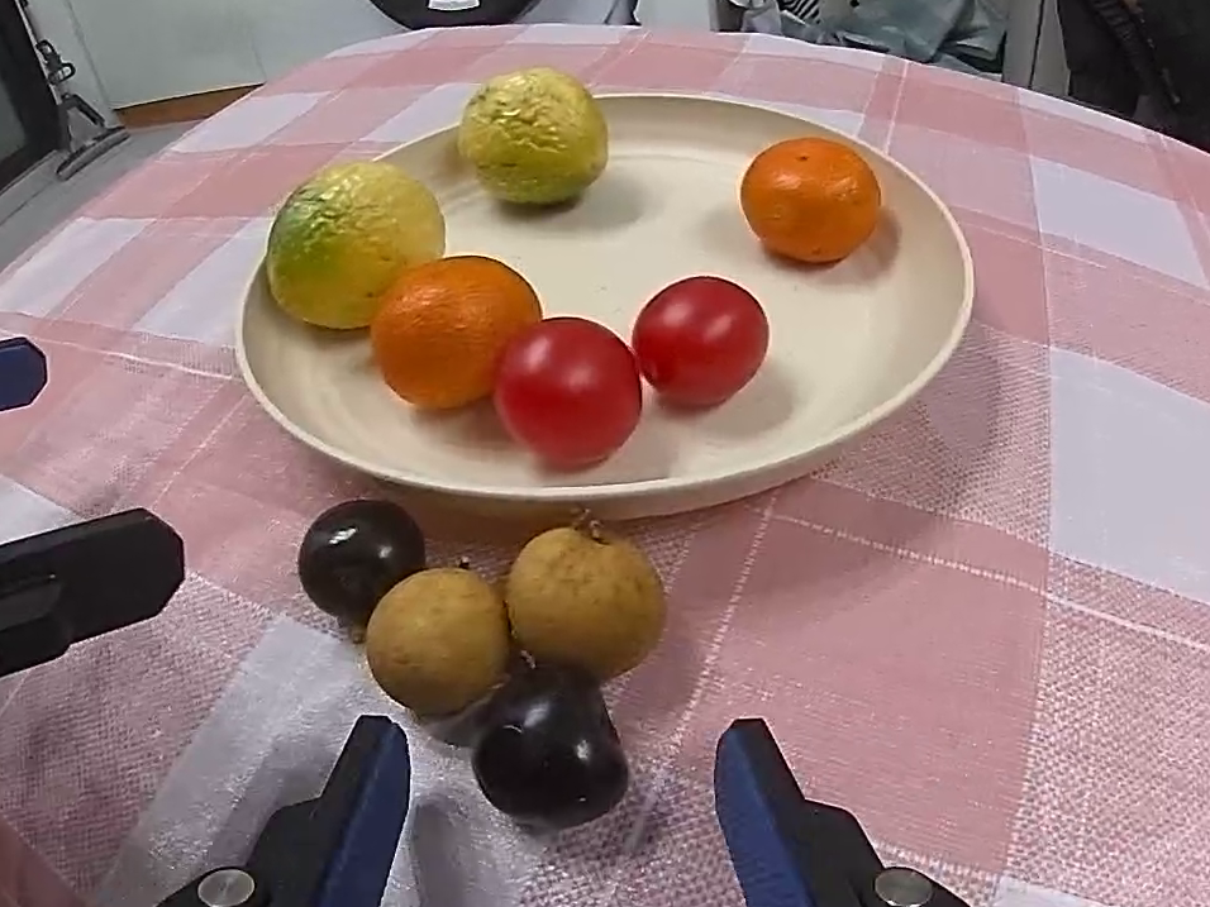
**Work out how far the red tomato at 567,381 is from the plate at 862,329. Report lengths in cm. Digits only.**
9.0

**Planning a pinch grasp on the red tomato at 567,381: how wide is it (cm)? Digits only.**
3.1

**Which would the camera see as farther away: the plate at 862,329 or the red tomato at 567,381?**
plate

